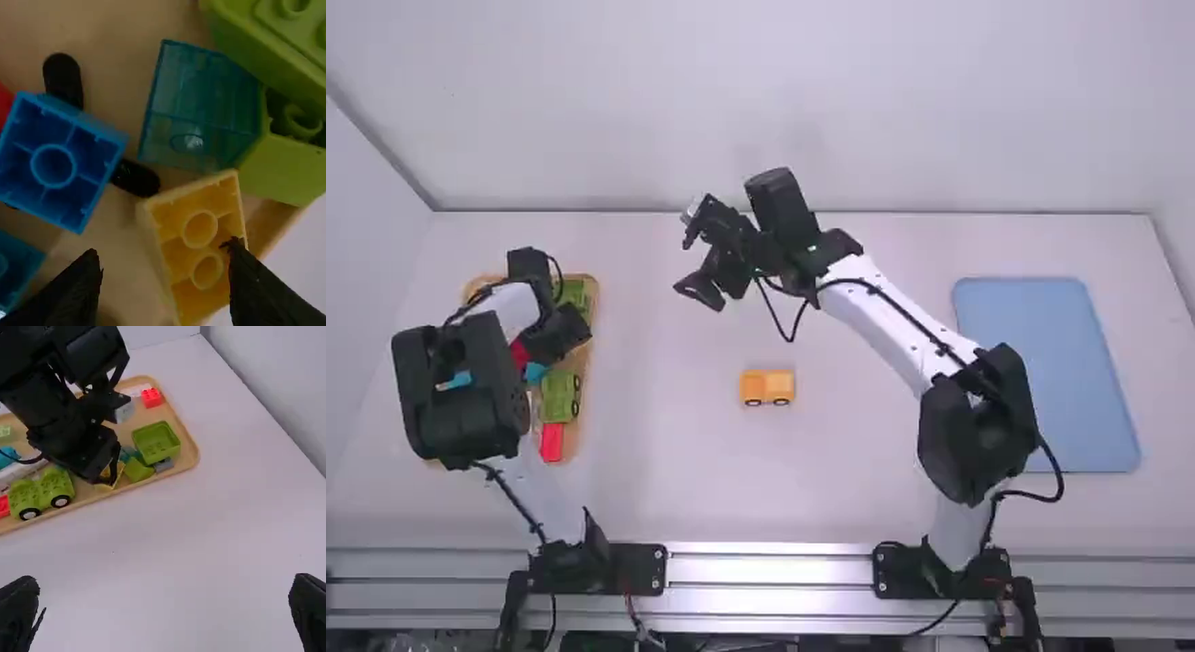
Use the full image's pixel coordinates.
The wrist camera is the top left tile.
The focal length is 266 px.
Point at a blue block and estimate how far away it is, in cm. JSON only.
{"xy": [53, 167], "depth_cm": 8.3}
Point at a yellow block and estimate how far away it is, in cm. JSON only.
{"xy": [200, 249], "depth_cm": 8.9}
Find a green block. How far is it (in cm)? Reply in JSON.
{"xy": [293, 163], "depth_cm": 7.8}
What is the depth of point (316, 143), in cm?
8.6
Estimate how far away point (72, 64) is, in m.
0.09
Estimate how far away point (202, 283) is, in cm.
9.0
